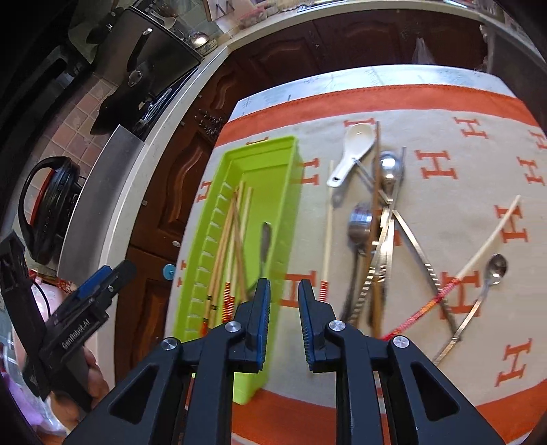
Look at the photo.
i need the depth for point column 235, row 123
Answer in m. 0.398
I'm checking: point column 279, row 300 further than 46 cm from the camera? Nope.
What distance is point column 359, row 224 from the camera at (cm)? 19.4
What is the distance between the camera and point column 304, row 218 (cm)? 24.3
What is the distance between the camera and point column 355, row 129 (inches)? 9.6
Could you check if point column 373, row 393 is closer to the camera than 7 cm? Yep.
